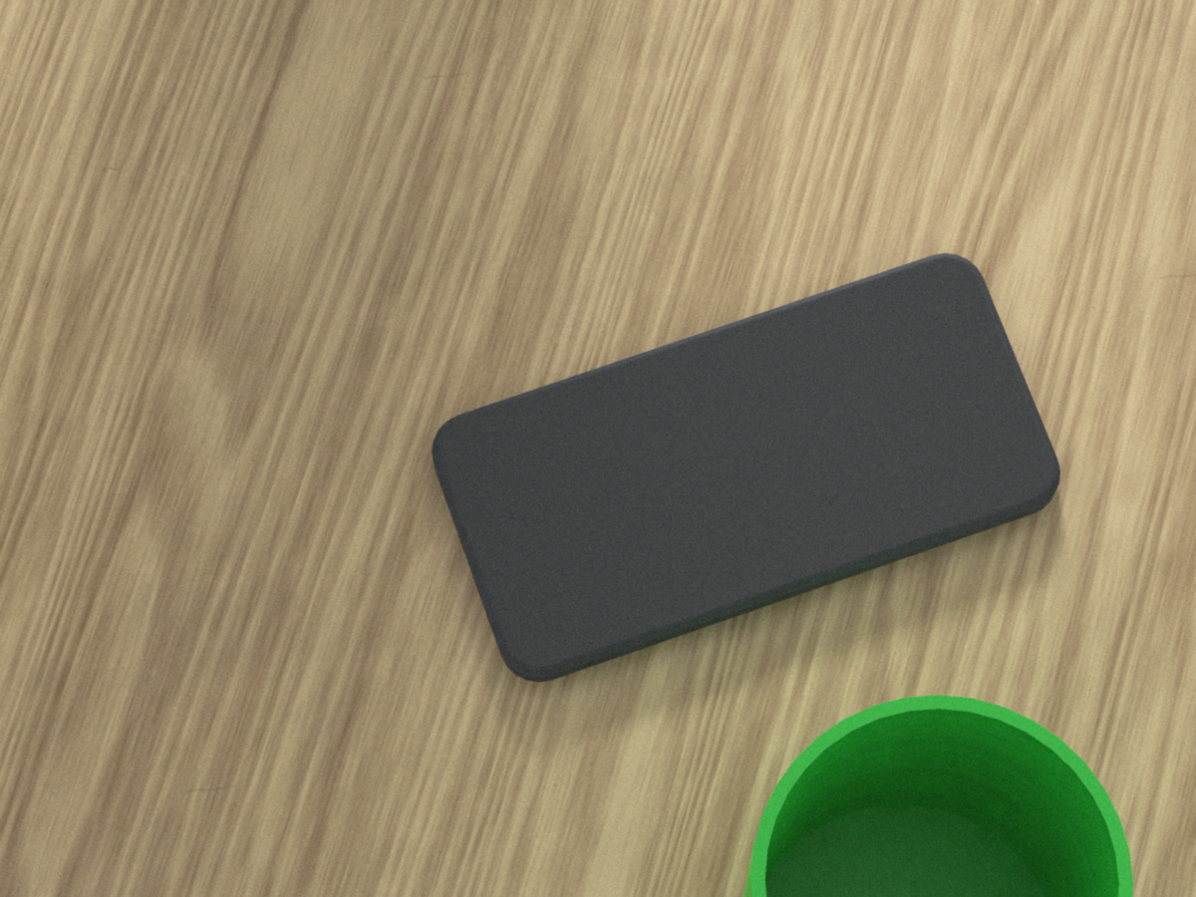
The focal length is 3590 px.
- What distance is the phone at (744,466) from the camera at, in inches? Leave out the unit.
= 34.3
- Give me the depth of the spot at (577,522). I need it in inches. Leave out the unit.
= 34.1
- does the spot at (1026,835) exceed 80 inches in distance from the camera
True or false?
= false
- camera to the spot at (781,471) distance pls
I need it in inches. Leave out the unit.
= 34.2
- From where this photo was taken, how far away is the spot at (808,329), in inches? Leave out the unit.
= 34.7
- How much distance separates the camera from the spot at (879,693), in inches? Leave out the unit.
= 33.9
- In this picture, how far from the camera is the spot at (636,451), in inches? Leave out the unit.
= 34.3
